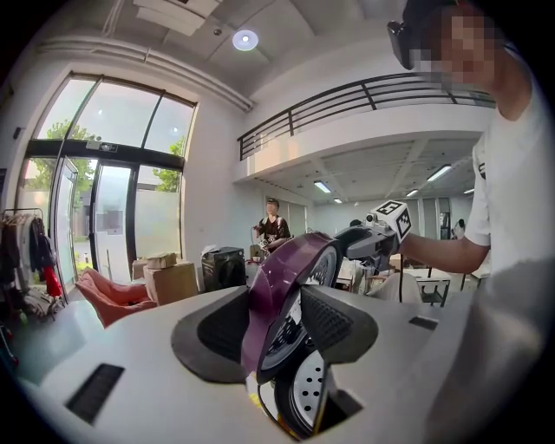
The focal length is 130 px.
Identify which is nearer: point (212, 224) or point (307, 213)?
point (212, 224)

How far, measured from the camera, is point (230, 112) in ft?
9.844

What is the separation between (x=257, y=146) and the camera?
112.54 inches

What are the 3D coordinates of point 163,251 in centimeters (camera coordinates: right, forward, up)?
(-214.2, 209.0, -56.0)

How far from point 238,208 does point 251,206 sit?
0.468 meters

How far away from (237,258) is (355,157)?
3.083 meters

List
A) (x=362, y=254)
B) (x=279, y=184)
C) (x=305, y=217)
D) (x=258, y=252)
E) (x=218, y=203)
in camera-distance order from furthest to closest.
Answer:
(x=305, y=217), (x=279, y=184), (x=258, y=252), (x=218, y=203), (x=362, y=254)

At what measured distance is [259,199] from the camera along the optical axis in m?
3.939

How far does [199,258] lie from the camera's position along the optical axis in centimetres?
241.9

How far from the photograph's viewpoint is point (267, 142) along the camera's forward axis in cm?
271.2

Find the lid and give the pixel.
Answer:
[282, 278]

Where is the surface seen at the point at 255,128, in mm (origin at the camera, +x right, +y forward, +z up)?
(-444, 2824, 2319)

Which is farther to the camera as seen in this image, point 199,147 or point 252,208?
point 252,208

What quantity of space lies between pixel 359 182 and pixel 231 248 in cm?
428.2

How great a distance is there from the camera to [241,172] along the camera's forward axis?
2.918m

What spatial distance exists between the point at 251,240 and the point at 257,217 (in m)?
0.724

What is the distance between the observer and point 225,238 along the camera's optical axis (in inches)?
116.06

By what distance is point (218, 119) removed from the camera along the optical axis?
107.83 inches
